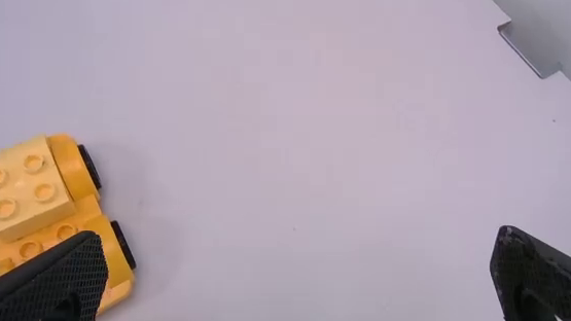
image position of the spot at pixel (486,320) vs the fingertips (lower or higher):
lower
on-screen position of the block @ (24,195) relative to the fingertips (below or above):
above
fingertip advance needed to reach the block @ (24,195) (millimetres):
74
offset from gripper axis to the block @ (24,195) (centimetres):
12.3 to the left, 4.4 down
